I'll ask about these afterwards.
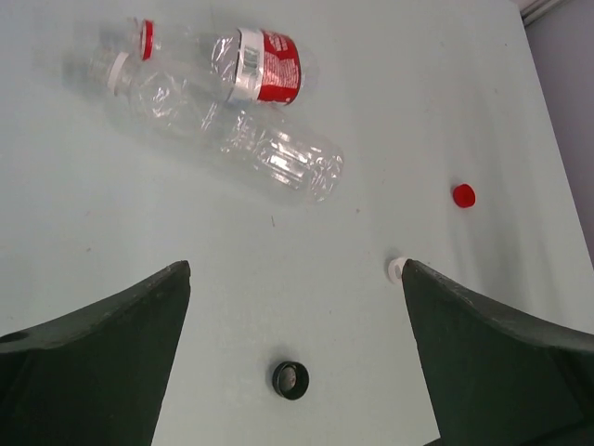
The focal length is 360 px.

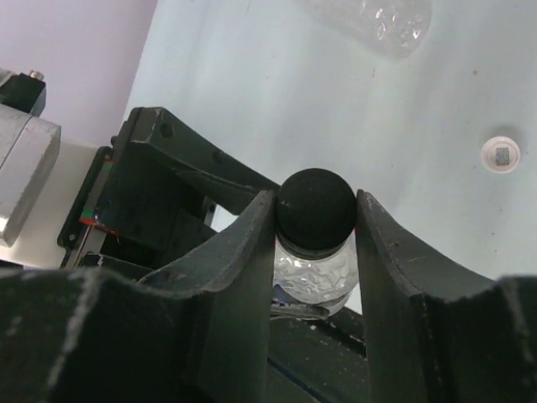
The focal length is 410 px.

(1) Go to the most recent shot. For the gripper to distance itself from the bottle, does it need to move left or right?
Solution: left
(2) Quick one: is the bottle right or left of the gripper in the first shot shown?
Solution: left
